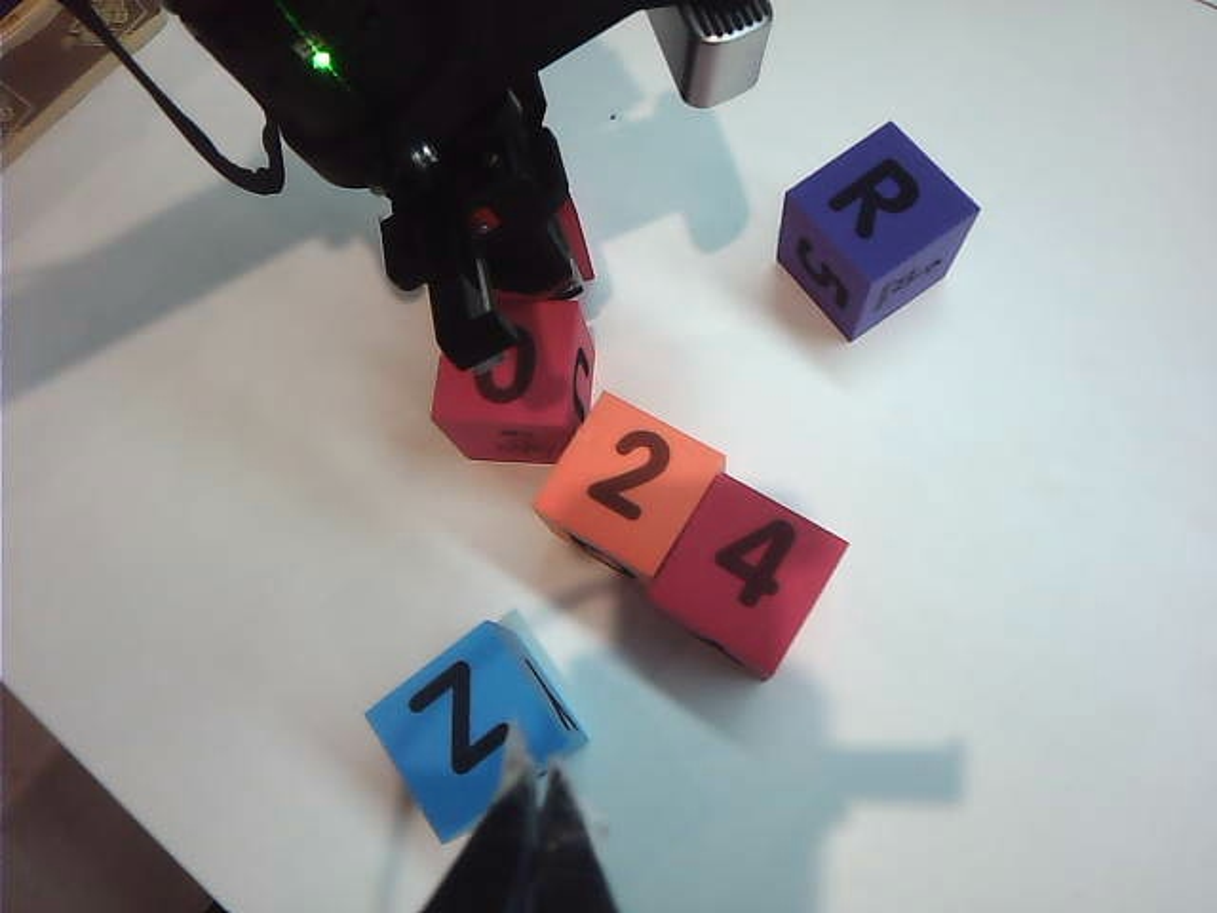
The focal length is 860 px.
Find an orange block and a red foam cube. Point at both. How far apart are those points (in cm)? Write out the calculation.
Orange block: pixel (628, 484), depth ≈ 30.0 cm
Red foam cube: pixel (746, 571), depth ≈ 28.8 cm
Offset in the image plane ≈ 4.9 cm
Depth offset = 30.0 - 28.8 = 1.2 cm
Total distance = √(offset in the image plane² + depth offset²) = √(4.9² + 1.2²) = 5.0 cm
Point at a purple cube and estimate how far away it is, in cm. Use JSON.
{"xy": [877, 223], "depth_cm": 32.0}
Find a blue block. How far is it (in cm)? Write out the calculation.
Pixel: (442, 723)
Edges: (428, 664), (501, 766)
Size in the image = √((501 - 428)² + (766 - 664)²) = 125 px
True size ≈ 4.1 cm
Distance from the camera = focal length · true size / size in the image = 860 · 4.1 / 125 = 28.2 cm
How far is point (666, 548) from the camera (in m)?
0.292
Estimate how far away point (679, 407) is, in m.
0.360
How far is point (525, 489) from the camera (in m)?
0.357
